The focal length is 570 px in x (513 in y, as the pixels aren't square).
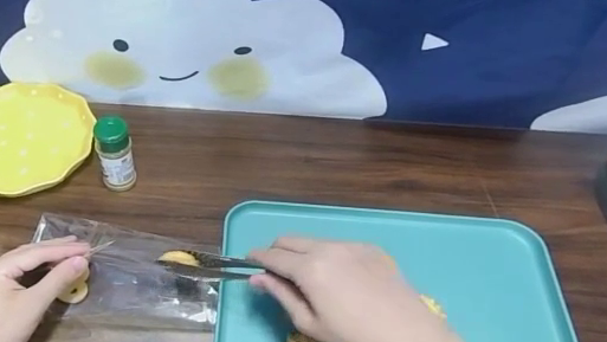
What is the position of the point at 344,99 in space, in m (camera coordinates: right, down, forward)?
(0.044, -0.092, 0.689)

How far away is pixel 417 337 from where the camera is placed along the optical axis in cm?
40.7

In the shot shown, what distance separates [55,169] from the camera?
1.972ft

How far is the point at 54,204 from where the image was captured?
593mm

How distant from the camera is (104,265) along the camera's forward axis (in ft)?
1.796

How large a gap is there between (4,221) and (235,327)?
0.287 meters

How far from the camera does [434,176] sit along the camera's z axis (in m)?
0.687

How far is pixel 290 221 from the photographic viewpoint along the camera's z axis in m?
0.609

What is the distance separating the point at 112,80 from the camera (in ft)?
2.185

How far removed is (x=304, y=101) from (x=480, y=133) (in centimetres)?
21.2

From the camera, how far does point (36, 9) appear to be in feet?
1.893

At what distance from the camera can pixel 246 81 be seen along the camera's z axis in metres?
0.662

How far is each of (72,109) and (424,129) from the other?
42.9 cm

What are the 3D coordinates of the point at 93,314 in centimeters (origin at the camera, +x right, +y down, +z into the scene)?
(-20.0, 15.6, 51.7)

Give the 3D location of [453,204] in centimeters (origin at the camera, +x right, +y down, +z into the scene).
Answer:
(15.2, 4.0, 66.4)
